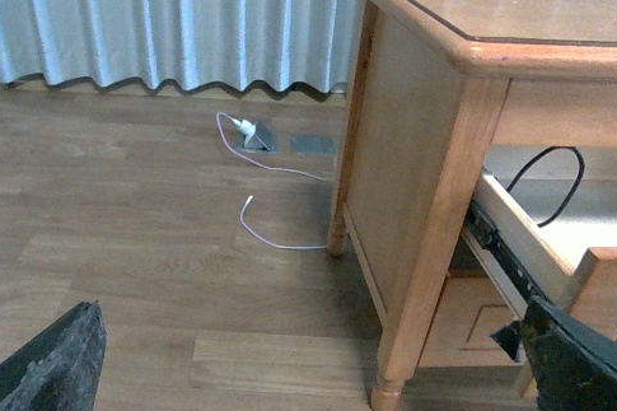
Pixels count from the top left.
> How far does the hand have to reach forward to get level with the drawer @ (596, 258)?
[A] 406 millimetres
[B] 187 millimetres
[B] 187 millimetres
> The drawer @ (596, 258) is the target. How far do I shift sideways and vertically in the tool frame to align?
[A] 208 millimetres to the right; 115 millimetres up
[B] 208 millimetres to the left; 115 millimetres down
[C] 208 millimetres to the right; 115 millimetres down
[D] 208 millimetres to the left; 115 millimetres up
[C] 208 millimetres to the right; 115 millimetres down
